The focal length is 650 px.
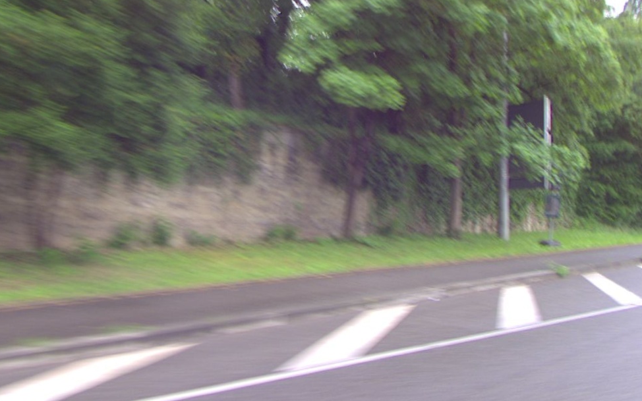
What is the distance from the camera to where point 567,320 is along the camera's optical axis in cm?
951

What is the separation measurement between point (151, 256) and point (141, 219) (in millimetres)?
2247

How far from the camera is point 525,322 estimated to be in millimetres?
9346

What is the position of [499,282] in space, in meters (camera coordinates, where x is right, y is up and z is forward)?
(3.55, -1.59, 13.77)

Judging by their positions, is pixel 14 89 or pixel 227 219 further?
pixel 227 219

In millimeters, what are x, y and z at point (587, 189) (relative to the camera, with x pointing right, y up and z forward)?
(14669, 579, 38723)

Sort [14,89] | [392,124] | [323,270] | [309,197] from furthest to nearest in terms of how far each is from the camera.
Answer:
[392,124] > [309,197] > [323,270] > [14,89]

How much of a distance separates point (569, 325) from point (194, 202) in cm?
1037

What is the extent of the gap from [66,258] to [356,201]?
32.1 ft

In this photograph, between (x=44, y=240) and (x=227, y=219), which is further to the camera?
(x=227, y=219)

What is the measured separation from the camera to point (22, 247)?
13330 mm

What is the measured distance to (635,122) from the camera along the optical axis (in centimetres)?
3816

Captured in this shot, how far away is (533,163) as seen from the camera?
22532mm

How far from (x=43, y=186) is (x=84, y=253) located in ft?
7.85

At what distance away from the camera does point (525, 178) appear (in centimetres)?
2650

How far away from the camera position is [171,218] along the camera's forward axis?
16445 mm

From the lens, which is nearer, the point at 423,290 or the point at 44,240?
the point at 423,290

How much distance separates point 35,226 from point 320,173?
34.1 feet

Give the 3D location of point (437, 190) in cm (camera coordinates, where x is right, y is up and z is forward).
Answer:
(449, 36, 2659)

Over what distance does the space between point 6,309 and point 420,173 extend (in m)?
19.5

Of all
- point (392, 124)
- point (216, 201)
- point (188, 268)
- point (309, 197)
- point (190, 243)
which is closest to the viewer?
point (188, 268)

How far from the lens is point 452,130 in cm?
2442

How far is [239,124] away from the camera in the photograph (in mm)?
18156
